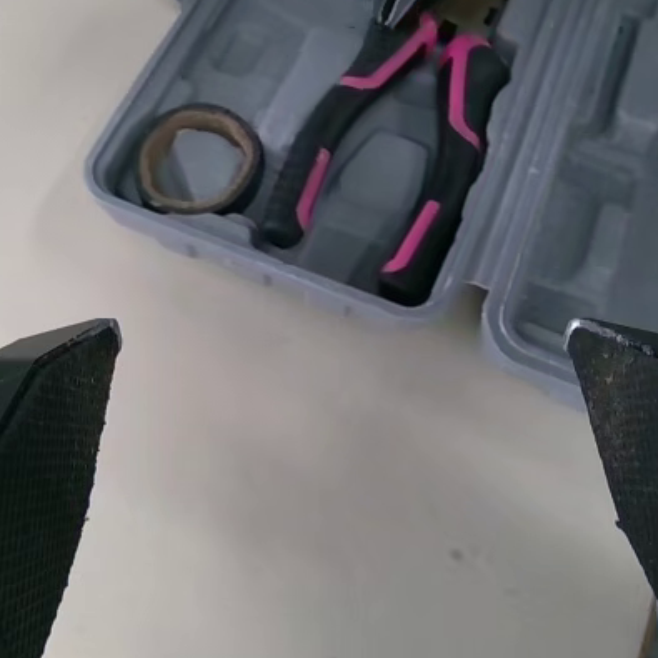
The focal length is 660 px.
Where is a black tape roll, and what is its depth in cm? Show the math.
Position in the image: (204, 117)
Opposite edges: (139, 159), (262, 159)
Size in pixels = 262 - 139 = 123 px
Real size ≈ 3.9 cm
Distance = focal length × real size / size in pixels = 660 × 3.9 / 123 = 20.9 cm
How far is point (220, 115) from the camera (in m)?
0.217
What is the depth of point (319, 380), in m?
0.191
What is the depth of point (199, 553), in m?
0.174
